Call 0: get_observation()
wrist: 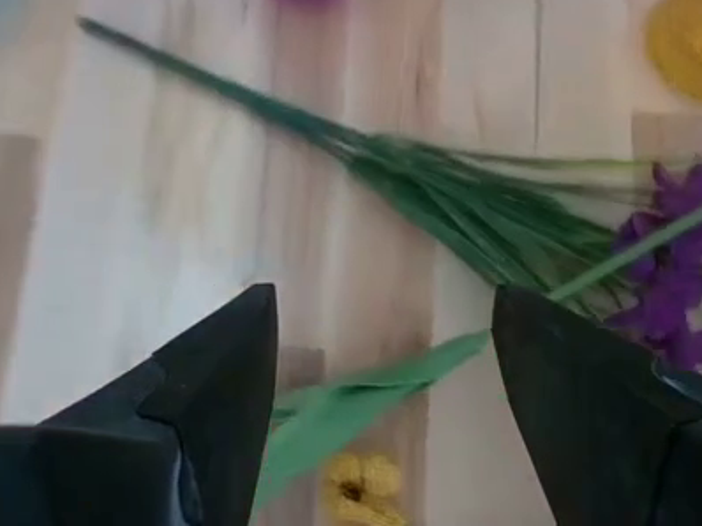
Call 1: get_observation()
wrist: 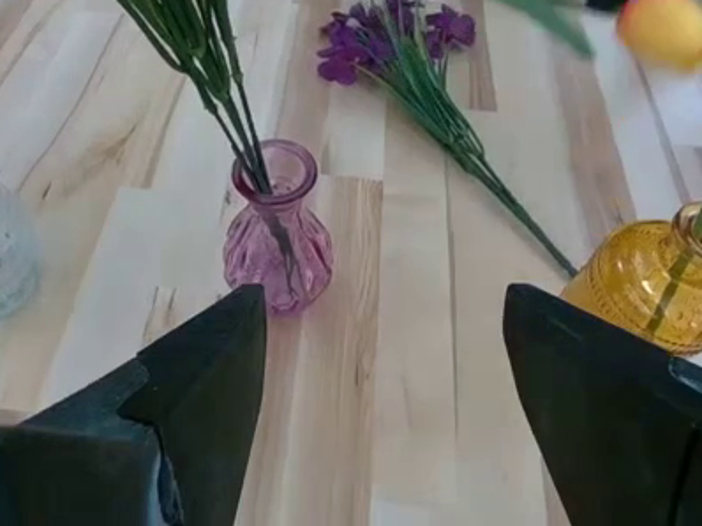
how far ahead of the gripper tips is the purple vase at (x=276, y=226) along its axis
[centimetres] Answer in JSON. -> {"answer_cm": 15.5}
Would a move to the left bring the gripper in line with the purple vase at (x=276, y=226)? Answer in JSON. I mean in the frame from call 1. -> {"answer": true}
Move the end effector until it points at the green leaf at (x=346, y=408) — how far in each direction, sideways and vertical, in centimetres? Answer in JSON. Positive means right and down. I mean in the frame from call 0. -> {"right_cm": -0.5, "down_cm": 9.2}
